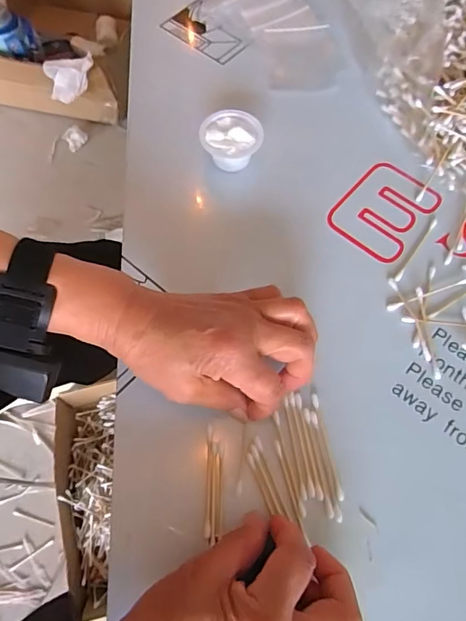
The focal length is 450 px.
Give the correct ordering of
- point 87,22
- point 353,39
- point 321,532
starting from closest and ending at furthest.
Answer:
point 321,532
point 353,39
point 87,22

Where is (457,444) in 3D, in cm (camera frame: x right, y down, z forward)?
(15.7, 9.3, 31.2)

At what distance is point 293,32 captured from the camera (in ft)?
1.544

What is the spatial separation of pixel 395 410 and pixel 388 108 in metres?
0.288

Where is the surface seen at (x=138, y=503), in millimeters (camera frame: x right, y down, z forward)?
(-63, 128, 295)

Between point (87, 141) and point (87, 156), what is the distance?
3.7cm

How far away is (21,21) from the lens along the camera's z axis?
926mm

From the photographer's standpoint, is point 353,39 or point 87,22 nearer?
point 353,39

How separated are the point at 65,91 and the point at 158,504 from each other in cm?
90.2

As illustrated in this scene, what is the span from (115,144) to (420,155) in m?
0.775

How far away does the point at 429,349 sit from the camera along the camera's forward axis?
1.108 ft

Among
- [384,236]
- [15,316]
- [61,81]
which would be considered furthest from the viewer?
[61,81]

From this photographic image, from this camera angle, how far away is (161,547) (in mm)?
282

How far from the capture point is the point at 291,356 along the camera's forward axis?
0.285 metres

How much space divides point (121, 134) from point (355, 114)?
0.732 metres

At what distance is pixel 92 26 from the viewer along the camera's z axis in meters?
1.132

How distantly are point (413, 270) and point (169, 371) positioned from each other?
0.217 meters

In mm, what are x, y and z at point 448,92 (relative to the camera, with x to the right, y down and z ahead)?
(191, -193, 395)

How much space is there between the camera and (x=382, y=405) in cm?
32.5

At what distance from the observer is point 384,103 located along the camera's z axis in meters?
0.430

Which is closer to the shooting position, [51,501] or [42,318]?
[42,318]

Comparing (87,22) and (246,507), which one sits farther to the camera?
(87,22)

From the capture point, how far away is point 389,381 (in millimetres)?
331
